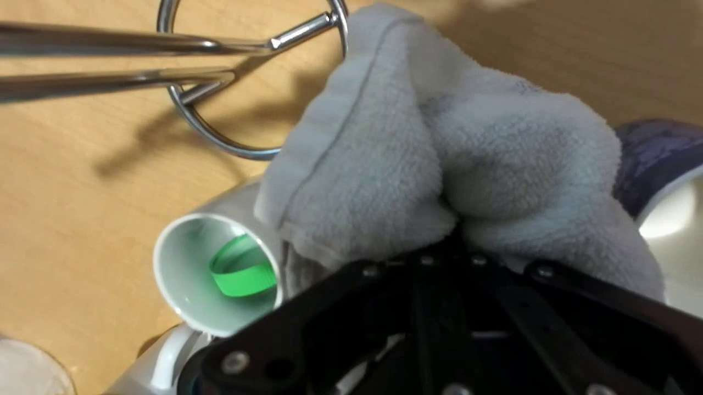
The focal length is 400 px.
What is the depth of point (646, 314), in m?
0.100
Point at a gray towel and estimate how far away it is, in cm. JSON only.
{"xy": [494, 158], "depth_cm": 11.6}
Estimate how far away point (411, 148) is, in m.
0.119
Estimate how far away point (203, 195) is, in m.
0.305
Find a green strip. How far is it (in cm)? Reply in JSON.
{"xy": [245, 281], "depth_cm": 24.2}
